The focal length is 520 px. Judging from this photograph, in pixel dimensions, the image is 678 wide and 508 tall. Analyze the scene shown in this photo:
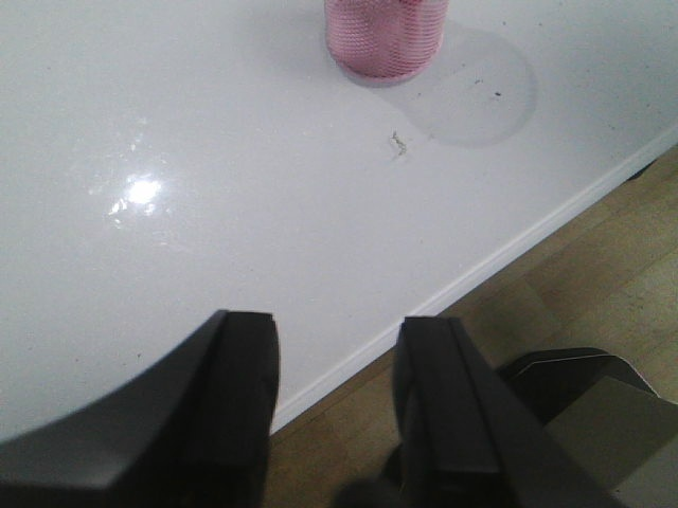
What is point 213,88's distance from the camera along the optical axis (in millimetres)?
358

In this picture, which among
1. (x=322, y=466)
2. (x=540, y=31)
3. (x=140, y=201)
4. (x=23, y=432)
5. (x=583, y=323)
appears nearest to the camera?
(x=23, y=432)

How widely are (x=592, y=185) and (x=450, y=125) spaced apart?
0.10m

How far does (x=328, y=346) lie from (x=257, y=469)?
22.5 centimetres

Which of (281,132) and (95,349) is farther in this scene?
(281,132)

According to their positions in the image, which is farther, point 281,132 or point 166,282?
point 281,132

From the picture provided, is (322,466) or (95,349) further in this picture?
(322,466)

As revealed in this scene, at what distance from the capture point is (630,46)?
0.36 metres

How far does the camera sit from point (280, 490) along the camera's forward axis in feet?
3.25

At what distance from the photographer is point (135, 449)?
0.221 ft

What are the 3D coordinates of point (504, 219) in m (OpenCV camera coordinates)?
(0.101, -0.007, 0.320)

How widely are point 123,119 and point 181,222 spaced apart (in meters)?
0.09

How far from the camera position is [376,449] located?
3.312ft

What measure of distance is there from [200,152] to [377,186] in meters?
0.12

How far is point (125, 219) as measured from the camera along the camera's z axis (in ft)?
1.08

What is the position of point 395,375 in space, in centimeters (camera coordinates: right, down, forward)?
(1.2, 3.1, 11.2)

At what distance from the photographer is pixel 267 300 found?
0.31 metres

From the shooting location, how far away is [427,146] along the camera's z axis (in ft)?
1.11

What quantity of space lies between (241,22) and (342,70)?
0.08 m

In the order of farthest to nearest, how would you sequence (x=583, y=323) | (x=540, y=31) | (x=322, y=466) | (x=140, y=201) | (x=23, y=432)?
(x=583, y=323) > (x=322, y=466) > (x=540, y=31) > (x=140, y=201) > (x=23, y=432)

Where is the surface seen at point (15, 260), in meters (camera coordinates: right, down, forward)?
(-0.200, 0.019, 0.323)

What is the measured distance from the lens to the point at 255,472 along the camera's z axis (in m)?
0.08
